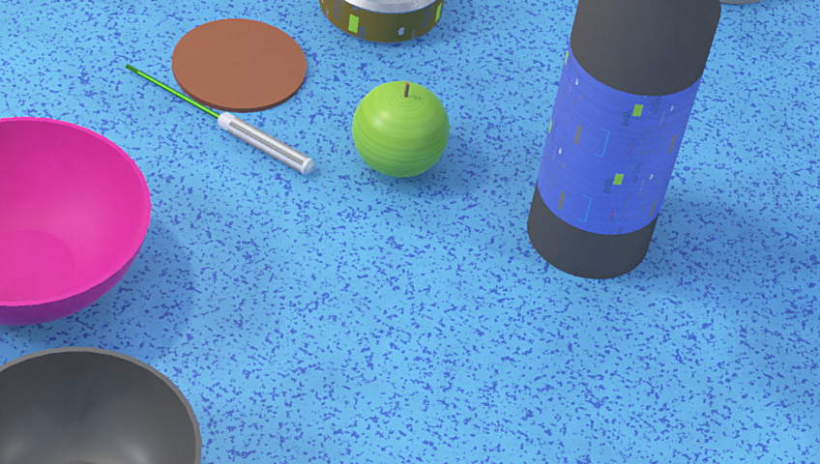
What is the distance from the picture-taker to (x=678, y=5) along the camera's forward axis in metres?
0.908

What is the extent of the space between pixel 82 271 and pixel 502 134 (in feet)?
0.948

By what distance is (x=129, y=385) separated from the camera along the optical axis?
91.7cm

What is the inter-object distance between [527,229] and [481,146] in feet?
0.247

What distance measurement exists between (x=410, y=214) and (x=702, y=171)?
0.647ft

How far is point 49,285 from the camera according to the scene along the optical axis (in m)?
0.996

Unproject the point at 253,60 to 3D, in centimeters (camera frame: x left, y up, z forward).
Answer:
(10.2, 11.2, 114.4)

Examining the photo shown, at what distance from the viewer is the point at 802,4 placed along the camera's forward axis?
1255mm

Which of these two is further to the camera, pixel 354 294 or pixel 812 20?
pixel 812 20

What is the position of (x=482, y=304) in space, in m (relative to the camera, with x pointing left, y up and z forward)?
(-0.042, -0.043, 1.027)

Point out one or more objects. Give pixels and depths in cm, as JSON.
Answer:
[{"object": "screwdriver", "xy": [245, 131], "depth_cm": 108.9}]

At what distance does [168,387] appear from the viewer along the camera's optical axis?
90.0 cm

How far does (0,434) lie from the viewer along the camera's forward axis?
906 mm

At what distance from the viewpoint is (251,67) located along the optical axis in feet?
3.738

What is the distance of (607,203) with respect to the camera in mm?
1003

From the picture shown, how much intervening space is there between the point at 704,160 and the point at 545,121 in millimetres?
105

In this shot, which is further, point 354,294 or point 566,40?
point 566,40

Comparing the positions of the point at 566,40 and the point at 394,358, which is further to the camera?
the point at 566,40
